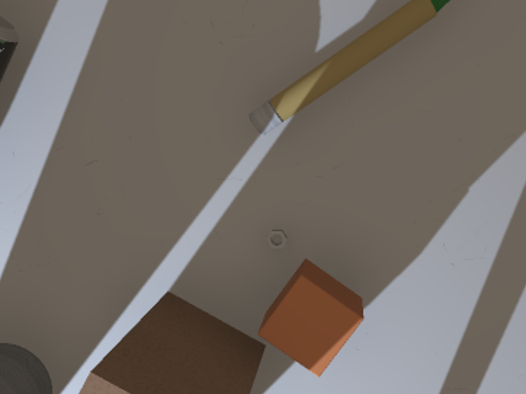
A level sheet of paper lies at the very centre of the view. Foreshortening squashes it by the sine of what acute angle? around 80°
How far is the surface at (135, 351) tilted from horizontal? around 90°
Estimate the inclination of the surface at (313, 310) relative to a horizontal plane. around 0°
